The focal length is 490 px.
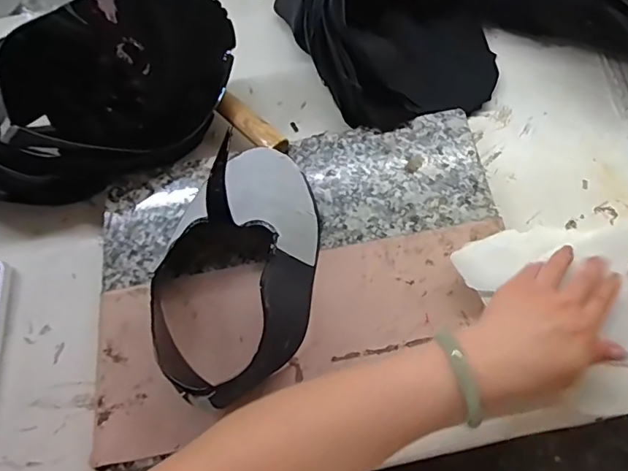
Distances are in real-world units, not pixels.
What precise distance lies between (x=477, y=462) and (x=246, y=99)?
0.852 metres

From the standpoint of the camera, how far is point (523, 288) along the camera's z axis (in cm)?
37.6

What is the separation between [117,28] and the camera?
50.1cm

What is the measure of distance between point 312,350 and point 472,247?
0.165 m

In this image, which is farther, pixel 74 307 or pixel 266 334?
pixel 74 307

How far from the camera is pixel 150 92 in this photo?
54.1 centimetres

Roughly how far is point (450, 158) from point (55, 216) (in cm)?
41.9

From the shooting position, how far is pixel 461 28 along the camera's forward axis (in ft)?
1.821

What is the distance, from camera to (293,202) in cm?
46.7

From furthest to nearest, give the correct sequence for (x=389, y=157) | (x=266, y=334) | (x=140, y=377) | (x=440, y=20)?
1. (x=440, y=20)
2. (x=389, y=157)
3. (x=140, y=377)
4. (x=266, y=334)

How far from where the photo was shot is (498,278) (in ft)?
1.323

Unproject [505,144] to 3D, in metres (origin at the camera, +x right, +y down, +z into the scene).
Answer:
(0.208, -0.099, 0.505)

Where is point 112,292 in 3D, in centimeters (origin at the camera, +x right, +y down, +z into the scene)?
(-18.2, 5.1, 48.9)

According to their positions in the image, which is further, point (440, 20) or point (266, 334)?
point (440, 20)

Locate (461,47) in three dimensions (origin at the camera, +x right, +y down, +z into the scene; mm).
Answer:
(171, -219, 544)

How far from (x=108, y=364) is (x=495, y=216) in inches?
14.65

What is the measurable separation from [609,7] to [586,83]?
85 millimetres

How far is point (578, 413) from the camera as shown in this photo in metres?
0.398

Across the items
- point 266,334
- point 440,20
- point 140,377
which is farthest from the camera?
point 440,20

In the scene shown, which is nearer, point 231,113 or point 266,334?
point 266,334

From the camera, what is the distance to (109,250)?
507 millimetres

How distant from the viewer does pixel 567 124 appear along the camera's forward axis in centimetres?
49.7

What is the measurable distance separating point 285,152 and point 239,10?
216mm
